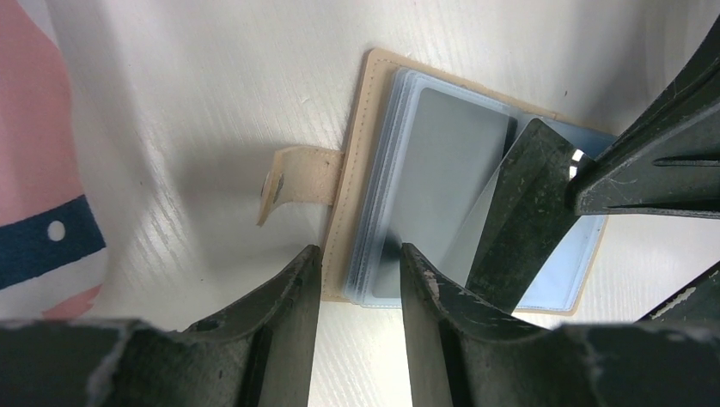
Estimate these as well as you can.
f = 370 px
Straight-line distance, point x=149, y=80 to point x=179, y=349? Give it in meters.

Measured in 3D, the distance from point x=149, y=80 to point x=179, y=349 is 0.106 metres.

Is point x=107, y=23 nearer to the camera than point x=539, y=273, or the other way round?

Weighing point x=539, y=273 against point x=107, y=23 for camera distance, the nearer is point x=107, y=23.

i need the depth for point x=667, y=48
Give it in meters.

Point x=667, y=48 lies at roughly 0.202 metres from the camera.

